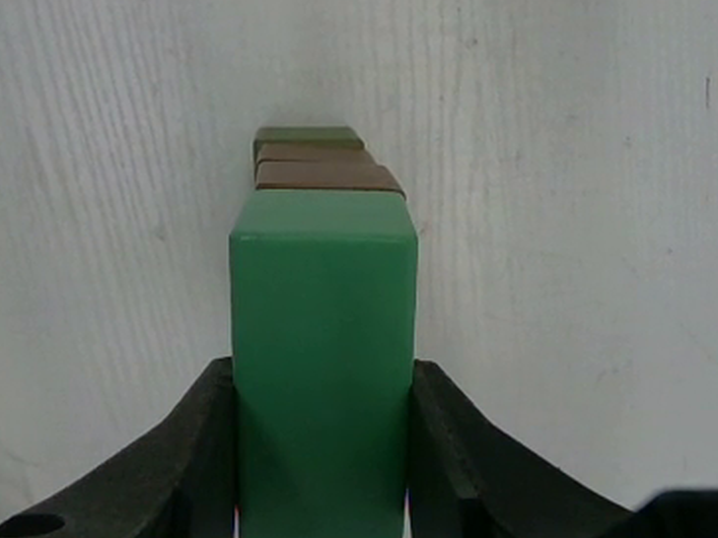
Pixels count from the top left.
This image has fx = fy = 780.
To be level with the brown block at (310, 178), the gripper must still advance 1.3 in.
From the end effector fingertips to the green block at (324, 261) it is 1.4 in.
